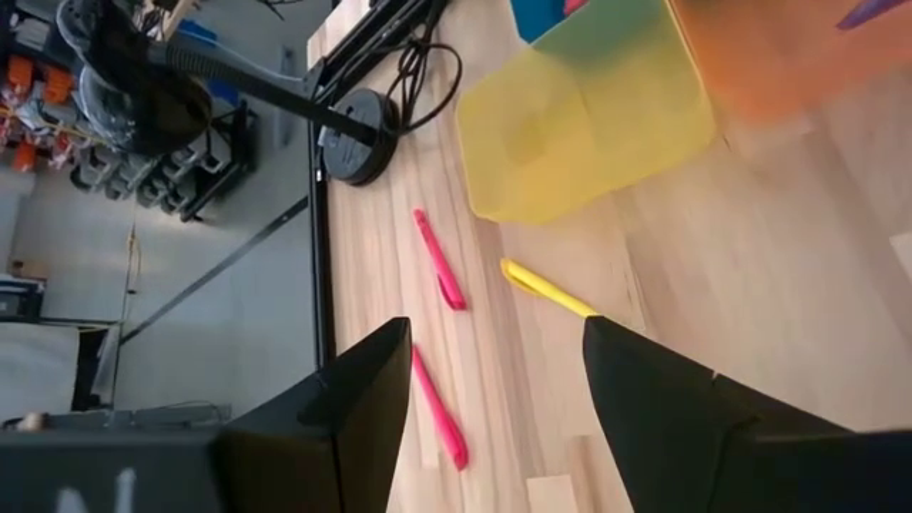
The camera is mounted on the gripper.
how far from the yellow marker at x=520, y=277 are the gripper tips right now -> 30.0 cm
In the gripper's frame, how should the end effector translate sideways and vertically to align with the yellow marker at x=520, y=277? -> 4.2 cm to the right, 9.7 cm down
